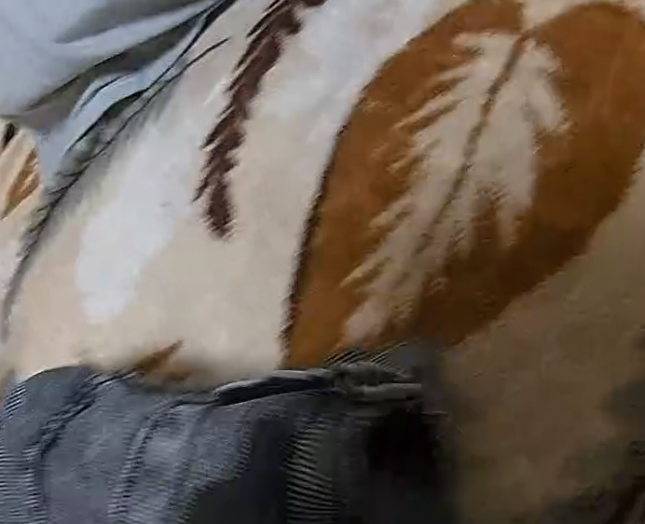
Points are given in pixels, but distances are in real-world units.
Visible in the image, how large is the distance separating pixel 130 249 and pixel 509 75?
202mm

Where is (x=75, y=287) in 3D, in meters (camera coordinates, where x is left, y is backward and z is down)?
(0.142, -0.310, 0.014)

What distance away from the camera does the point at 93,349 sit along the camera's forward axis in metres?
0.279

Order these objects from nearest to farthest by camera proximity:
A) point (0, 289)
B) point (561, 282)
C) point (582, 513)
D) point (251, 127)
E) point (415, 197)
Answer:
point (582, 513)
point (561, 282)
point (415, 197)
point (251, 127)
point (0, 289)

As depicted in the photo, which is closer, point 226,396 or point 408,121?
point 226,396

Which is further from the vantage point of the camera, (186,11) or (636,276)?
(186,11)

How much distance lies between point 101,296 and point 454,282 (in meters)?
0.200

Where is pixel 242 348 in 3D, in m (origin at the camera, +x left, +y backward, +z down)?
(0.030, -0.213, 0.032)

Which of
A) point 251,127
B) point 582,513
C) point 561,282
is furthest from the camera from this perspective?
point 251,127

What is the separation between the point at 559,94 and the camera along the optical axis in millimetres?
162

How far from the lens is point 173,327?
0.243 m

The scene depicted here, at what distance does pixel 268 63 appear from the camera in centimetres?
25.6

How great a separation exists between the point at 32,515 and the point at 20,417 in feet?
0.116

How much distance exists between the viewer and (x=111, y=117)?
1.132ft

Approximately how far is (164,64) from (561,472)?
1.006ft

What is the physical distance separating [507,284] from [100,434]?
0.400 feet

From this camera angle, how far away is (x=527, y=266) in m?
0.153

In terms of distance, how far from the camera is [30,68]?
31.1 centimetres

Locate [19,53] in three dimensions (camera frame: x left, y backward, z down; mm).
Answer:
(188, -306, -132)

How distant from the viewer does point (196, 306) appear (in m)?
0.237

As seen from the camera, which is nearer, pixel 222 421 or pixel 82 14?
pixel 222 421

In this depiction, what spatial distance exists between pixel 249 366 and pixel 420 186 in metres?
0.090

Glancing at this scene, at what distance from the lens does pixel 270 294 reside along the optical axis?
0.213 metres
